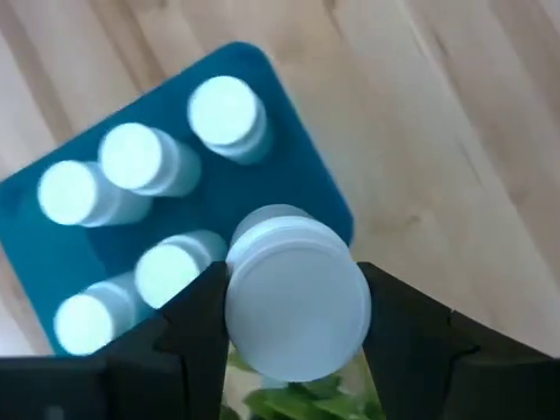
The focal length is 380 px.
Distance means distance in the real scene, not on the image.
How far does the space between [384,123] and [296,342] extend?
0.20m

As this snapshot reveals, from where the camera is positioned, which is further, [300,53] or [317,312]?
[300,53]

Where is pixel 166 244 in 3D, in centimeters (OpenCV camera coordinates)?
(-6.1, 1.8, 19.8)

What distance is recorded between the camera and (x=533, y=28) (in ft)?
0.83

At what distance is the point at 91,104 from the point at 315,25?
0.17 metres

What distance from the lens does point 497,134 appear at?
0.26m

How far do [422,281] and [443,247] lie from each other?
0.03m

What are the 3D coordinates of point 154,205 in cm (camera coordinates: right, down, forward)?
(-9.3, -0.3, 27.4)

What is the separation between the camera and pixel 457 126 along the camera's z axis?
0.26m

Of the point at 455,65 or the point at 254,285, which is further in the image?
the point at 455,65

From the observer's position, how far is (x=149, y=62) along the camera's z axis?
27.4 centimetres

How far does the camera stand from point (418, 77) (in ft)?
0.85

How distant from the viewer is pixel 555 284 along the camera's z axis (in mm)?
255

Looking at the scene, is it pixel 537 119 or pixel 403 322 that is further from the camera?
pixel 537 119

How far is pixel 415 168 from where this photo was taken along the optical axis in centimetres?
26.0

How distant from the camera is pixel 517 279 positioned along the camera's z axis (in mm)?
257

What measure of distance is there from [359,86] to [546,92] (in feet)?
0.39
